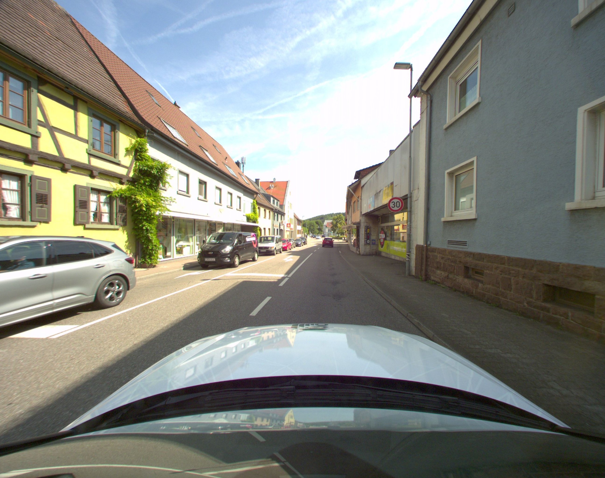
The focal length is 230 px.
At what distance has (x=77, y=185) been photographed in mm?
8126

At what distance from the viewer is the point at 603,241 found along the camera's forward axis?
10.1 feet

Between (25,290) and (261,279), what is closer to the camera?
(25,290)

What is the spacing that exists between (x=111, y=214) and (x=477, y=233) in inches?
516

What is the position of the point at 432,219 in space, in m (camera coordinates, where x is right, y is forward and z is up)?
(4.28, 7.68, 0.63)

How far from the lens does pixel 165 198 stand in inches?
444

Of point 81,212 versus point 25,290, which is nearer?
point 25,290

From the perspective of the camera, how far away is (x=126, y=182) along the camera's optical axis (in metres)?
9.87

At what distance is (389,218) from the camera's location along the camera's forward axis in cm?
2000

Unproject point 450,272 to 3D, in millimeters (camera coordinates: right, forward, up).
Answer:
(4173, 6555, -1011)

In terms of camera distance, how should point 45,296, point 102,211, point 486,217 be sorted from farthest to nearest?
point 102,211 > point 486,217 > point 45,296

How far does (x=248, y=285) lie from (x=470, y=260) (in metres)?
6.37

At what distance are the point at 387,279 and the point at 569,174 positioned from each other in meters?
5.43

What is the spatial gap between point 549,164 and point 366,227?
16.9 metres

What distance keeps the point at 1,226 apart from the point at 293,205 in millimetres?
47649

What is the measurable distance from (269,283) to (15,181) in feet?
26.5

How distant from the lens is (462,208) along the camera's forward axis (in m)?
6.38

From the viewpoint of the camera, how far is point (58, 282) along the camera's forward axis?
4.09 m

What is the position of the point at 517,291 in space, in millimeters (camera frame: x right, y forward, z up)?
(4043, 4336, -1025)

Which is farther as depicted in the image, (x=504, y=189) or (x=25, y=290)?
(x=504, y=189)

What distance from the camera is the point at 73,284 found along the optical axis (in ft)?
14.3

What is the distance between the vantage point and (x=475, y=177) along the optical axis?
5609mm

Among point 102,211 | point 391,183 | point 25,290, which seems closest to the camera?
point 25,290
